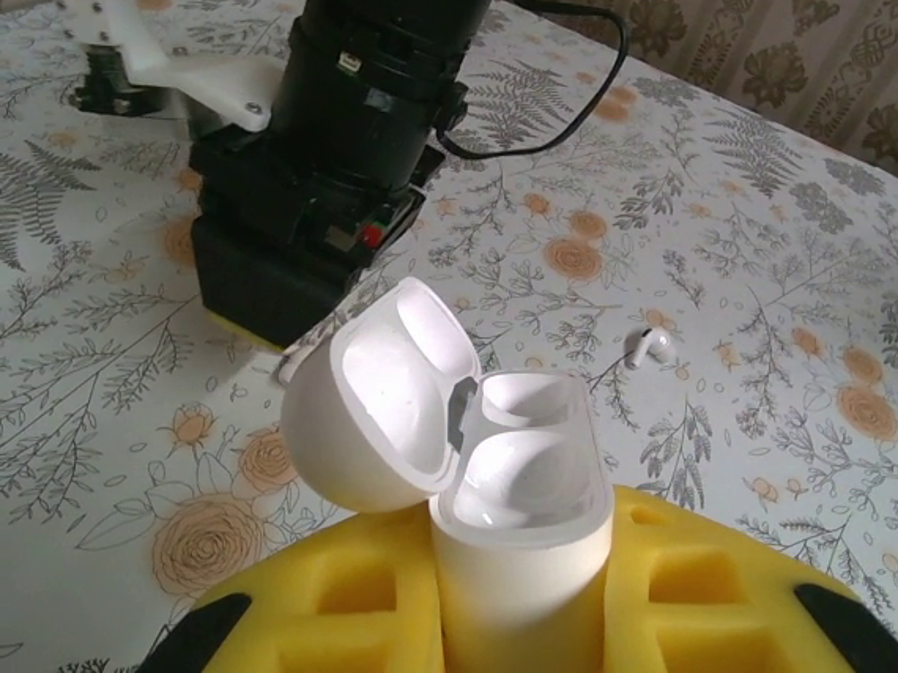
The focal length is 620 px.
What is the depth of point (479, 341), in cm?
33.7
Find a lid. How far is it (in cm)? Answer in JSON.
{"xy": [344, 437], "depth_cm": 6.1}
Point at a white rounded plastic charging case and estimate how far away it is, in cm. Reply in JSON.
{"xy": [541, 495], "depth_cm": 7.5}
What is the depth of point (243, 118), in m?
0.215
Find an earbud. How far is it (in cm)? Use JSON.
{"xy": [656, 341], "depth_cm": 35.3}
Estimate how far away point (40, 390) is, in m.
0.261
